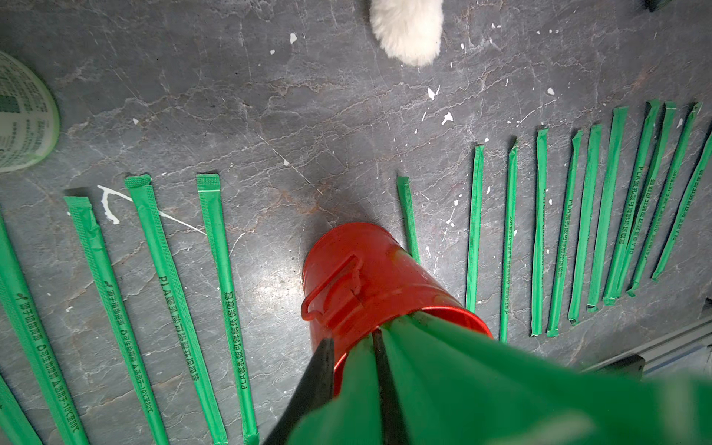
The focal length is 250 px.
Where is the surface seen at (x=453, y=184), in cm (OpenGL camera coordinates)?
(8.9, 2.5, -22.8)

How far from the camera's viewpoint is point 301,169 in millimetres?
189

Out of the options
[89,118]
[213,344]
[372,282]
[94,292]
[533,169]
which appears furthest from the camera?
[533,169]

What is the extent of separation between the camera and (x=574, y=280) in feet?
1.006

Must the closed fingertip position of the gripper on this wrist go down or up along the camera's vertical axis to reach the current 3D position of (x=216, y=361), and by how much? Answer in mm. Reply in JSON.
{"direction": "down", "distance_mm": 66}

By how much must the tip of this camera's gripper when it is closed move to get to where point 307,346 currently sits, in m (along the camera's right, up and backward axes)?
(-0.043, -0.064, -0.133)

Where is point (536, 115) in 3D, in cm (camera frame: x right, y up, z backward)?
(16.9, 8.6, -23.4)

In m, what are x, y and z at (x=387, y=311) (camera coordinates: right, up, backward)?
(0.014, -0.039, -0.106)

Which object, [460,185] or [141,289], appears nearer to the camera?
[141,289]

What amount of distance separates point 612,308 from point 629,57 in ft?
0.986

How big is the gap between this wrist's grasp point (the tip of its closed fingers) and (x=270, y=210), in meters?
0.126

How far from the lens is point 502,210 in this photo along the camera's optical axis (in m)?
0.251

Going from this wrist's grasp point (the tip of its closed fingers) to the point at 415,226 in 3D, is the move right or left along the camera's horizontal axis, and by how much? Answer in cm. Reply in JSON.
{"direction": "right", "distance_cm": 5.5}

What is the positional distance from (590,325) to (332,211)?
399 millimetres

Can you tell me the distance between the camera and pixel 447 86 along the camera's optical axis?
20.4cm

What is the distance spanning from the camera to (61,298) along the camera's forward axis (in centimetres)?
16.8

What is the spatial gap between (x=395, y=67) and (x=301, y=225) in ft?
0.442

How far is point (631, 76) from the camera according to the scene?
0.833ft

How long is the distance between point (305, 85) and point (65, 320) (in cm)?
22.6

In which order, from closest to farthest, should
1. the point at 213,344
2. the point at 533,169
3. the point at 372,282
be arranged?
the point at 372,282 → the point at 213,344 → the point at 533,169

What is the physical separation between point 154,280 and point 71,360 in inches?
3.11

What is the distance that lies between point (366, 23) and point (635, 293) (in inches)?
19.23

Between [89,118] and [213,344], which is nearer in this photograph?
[89,118]

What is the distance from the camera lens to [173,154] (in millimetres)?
165

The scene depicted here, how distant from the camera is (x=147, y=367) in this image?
195 mm

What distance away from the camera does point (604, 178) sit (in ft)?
0.918

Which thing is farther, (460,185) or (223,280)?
(460,185)
